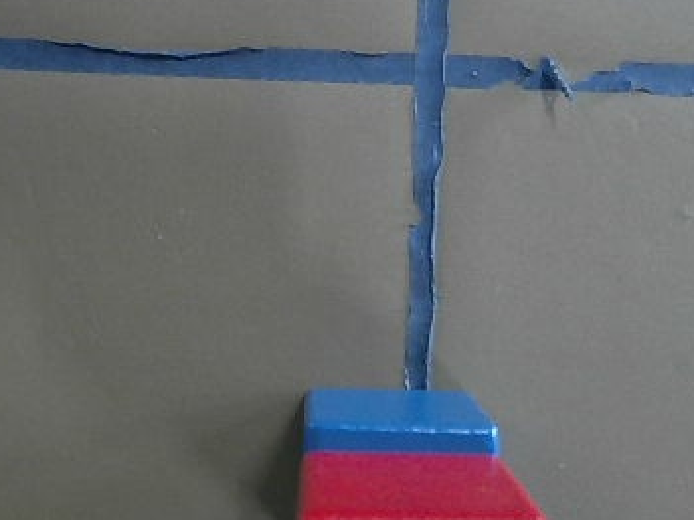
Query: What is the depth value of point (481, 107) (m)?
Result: 0.284 meters
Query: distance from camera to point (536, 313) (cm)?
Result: 28.7 centimeters
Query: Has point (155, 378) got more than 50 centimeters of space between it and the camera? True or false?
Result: False
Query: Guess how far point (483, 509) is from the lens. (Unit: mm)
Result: 198 millimeters
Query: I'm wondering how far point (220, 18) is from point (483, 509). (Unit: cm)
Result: 16.4 centimeters
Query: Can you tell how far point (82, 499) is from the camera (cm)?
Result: 28.2 centimeters
